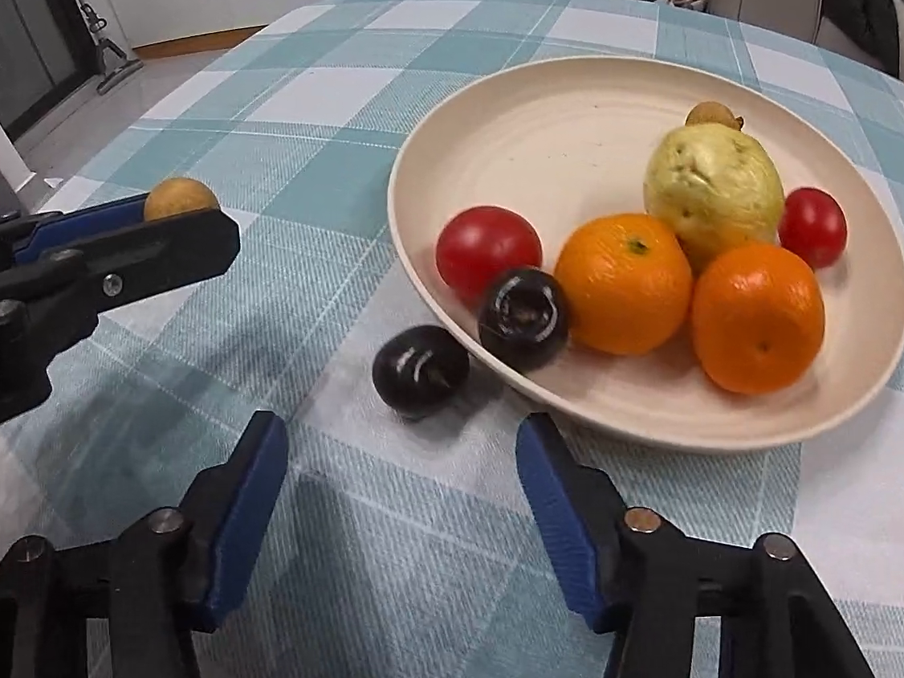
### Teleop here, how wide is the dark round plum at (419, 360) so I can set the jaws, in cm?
approximately 2.6 centimeters

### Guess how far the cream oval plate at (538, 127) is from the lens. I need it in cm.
approximately 21.4 centimeters

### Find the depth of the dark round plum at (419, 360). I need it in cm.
approximately 13.0 centimeters

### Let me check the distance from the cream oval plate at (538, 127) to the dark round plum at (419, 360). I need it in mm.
approximately 142 millimeters

